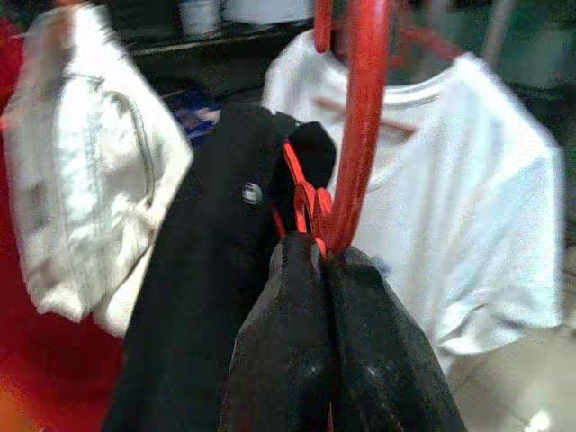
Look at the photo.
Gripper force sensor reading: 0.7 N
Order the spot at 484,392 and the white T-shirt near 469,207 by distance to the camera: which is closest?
The white T-shirt near 469,207

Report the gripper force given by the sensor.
The gripper force is 0.7 N.

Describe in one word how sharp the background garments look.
Blurry

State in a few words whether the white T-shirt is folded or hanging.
Hanging on a hanger

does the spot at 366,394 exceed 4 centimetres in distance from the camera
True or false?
True

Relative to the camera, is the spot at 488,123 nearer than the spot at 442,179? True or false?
True

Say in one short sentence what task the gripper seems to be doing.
The gripper seems to be handling a red clothes hanger among hanging clothes.

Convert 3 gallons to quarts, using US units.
Three US gallons equal 12 quarts.

